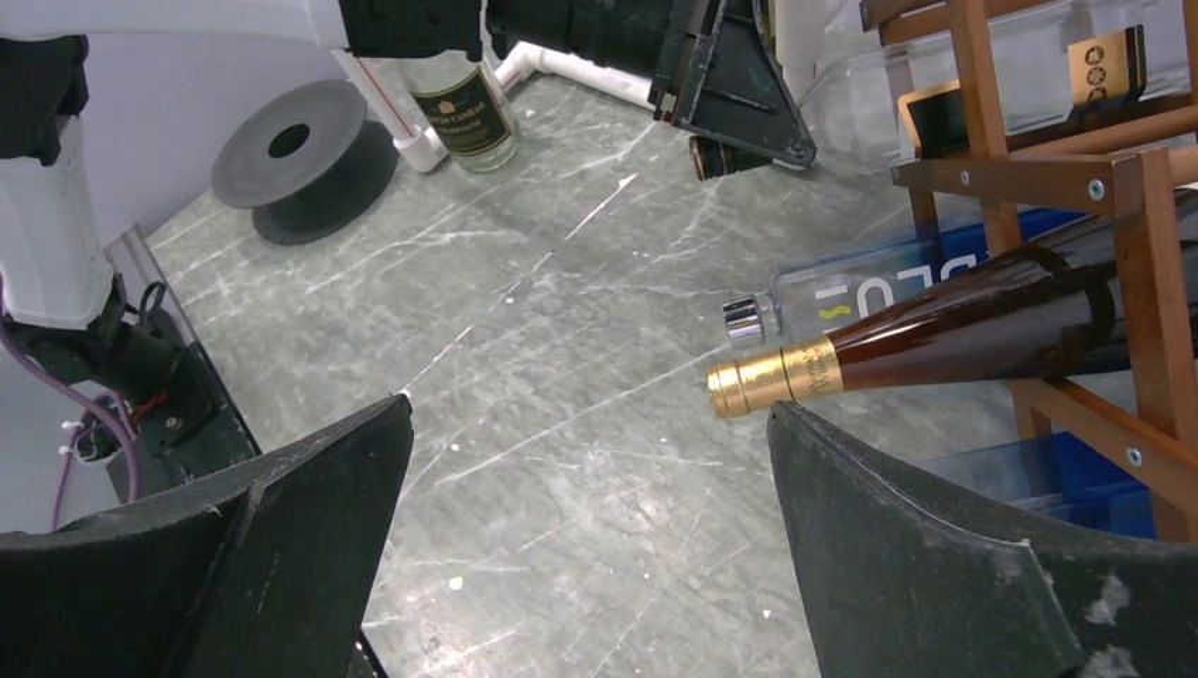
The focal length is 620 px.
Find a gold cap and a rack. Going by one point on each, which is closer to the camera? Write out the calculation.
Gold cap: pixel (791, 373), depth ≈ 29.3 cm
Rack: pixel (1063, 165), depth ≈ 23.3 cm
Depths: 23.3 < 29.3
Closer: rack
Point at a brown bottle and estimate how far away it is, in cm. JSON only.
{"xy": [1016, 321], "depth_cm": 26.9}
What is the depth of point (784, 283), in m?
0.37
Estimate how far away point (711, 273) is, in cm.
51.8
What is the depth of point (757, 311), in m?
0.39
